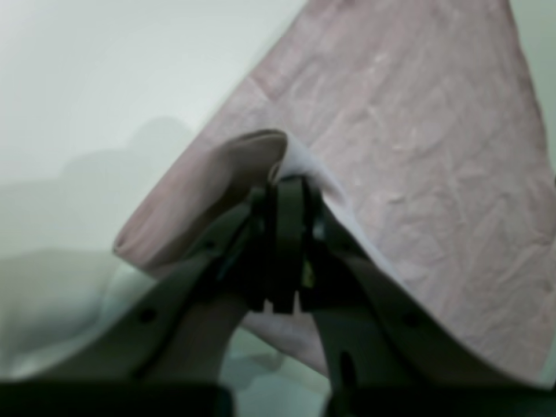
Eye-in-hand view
- Where along the depth axis is the spot at 542,63, counting from the camera?
- 13.3 inches
- how far away is the spot at 366,138 from the camera in this shot
- 8.3 inches
- Depth of the spot at 161,185 from the viewer?
- 5.7 inches
- From the camera, how far is the spot at 401,145?
- 9.0 inches
- distance from camera to the spot at 124,188?
- 5.5 inches
- depth of the spot at 208,32
- 5.9 inches
- Judging from the image, how far is the spot at 165,172 from the spot at 124,188?
- 0.7 inches
- Is the spot at 165,172 nearer than 3 inches to the camera or not? Write 1 for yes and 0 for no.
- 0
